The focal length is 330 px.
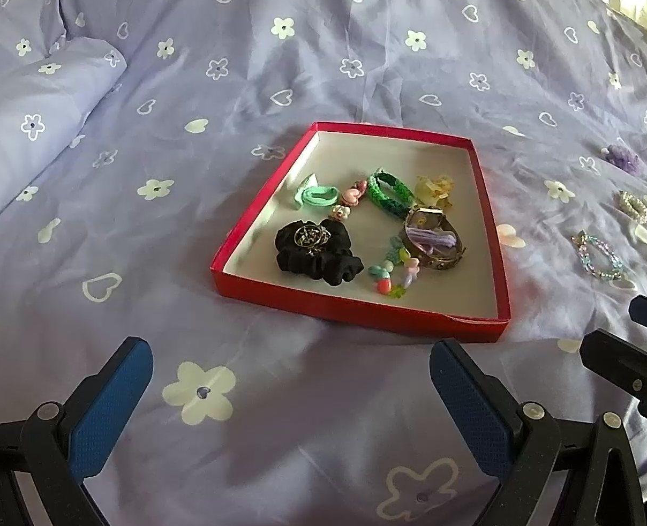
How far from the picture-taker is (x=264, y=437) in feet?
0.501

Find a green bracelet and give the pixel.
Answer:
[389, 193]

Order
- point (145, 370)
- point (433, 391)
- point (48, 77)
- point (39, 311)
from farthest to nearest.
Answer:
point (48, 77), point (39, 311), point (433, 391), point (145, 370)

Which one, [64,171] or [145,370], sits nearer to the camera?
[145,370]

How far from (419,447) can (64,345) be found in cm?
24.7

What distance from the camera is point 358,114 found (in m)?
0.463

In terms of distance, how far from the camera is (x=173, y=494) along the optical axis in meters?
0.126

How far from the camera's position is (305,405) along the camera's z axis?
0.553 ft

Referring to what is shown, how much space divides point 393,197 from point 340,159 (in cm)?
9.8

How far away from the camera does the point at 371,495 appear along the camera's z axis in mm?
131

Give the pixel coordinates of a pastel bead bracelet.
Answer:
(598, 255)

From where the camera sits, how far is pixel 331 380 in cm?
18.4

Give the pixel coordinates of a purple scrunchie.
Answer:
(619, 158)

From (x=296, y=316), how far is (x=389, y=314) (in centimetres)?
6.4

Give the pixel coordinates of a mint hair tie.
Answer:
(315, 196)

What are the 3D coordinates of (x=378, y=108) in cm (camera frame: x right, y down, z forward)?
(9.0, -24.0, 47.4)

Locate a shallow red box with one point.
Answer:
(360, 309)

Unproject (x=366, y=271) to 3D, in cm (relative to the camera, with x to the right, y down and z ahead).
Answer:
(3.4, 0.7, 25.8)

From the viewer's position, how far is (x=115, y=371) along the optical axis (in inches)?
3.03

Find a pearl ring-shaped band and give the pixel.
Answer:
(634, 208)

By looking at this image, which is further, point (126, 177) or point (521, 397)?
point (126, 177)

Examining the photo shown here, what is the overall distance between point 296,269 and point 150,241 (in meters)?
0.147

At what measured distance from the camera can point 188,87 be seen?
487 millimetres
